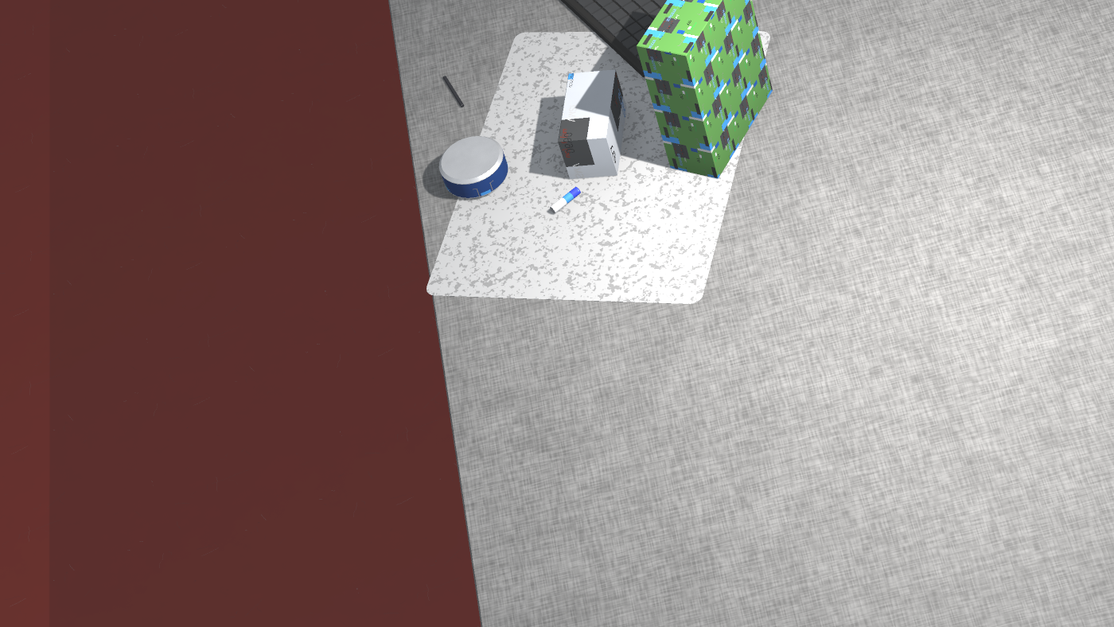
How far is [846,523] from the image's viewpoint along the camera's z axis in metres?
2.679

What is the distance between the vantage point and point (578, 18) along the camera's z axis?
10.916 feet

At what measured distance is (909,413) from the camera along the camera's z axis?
275.8 cm

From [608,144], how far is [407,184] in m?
1.515

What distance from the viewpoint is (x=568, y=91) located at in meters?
3.132

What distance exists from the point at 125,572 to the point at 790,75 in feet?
5.130

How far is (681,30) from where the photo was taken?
294.2 centimetres

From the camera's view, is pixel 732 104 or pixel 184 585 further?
pixel 184 585

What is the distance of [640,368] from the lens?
2893 millimetres

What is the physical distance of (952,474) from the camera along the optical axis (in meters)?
2.689

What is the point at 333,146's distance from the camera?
15.299 ft

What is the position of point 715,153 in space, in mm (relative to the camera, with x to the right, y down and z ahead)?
(197, -199, 3044)

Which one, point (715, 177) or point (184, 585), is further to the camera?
point (184, 585)

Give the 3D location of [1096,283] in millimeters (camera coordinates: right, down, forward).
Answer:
(620, -34, 2818)

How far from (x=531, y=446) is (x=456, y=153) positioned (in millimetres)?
481

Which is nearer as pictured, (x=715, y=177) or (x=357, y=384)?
(x=715, y=177)

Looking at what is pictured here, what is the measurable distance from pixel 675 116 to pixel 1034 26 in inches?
19.17
